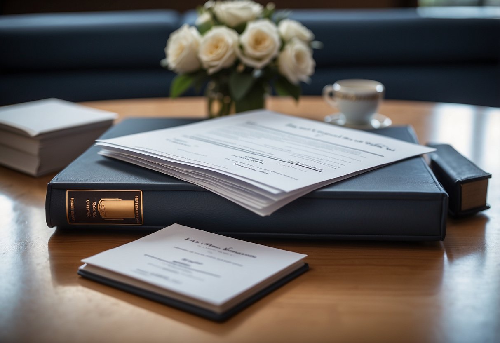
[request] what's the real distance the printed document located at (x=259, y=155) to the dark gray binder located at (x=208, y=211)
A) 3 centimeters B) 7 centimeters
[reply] B
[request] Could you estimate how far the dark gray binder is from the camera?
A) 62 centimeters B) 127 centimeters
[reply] A
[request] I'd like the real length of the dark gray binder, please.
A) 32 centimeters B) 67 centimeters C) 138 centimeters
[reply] A
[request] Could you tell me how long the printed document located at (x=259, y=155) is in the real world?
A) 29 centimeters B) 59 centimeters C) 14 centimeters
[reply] A
